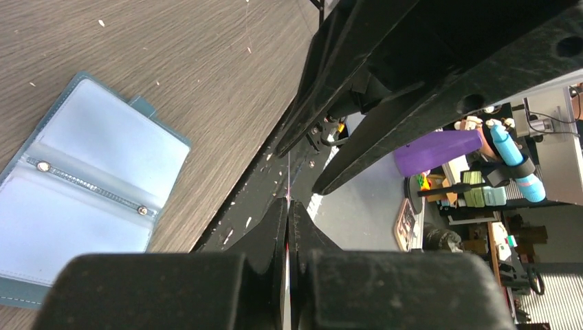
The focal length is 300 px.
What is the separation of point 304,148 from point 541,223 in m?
4.621

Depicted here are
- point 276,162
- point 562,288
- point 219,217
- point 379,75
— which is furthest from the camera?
point 562,288

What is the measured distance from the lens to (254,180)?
357mm

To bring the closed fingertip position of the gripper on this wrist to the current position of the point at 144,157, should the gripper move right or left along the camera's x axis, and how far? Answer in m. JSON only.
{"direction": "left", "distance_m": 0.114}

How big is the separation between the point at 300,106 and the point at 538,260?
450.8cm

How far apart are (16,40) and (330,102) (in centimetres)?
22.1

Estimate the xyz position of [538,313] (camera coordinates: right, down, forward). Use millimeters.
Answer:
(2484, 1479, 2957)

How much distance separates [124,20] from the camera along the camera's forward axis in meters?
0.263

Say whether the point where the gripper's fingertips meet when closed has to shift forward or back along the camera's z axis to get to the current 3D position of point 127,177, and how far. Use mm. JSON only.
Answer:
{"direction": "forward", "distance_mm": 76}

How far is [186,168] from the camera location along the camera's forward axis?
0.285 meters

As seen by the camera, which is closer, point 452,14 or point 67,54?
point 452,14

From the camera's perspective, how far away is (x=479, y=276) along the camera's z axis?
0.106ft

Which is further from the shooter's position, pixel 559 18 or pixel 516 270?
pixel 516 270

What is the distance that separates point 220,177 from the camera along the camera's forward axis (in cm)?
31.6

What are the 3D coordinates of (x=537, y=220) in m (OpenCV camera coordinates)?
(3.177, 0.701, 3.787)

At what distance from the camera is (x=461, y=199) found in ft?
15.581

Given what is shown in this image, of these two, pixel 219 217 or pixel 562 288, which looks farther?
pixel 562 288

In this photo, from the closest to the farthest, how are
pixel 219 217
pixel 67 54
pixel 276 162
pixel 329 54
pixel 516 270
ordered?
pixel 329 54, pixel 67 54, pixel 219 217, pixel 276 162, pixel 516 270

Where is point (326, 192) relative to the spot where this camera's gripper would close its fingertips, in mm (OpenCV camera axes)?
(21, -5, 1)

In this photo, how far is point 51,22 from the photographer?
217mm

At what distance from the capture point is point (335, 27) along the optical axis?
5.75 inches

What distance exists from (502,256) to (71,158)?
3.269 metres

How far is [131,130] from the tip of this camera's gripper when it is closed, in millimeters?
154

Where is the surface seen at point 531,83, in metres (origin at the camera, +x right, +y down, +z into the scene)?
(0.086, -0.030, 0.106)

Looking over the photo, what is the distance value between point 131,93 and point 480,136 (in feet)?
2.462

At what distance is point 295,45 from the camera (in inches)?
19.64

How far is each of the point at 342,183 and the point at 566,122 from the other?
1.009 meters
